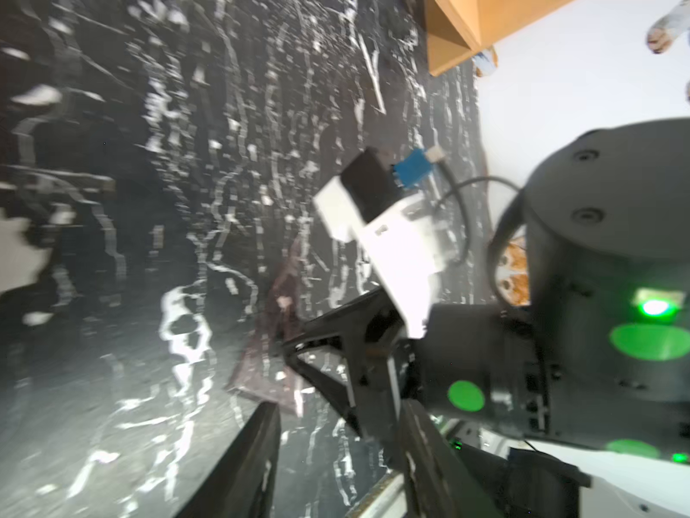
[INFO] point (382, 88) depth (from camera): 33.6 cm
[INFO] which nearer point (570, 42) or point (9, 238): point (9, 238)
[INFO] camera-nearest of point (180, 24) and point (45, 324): point (45, 324)
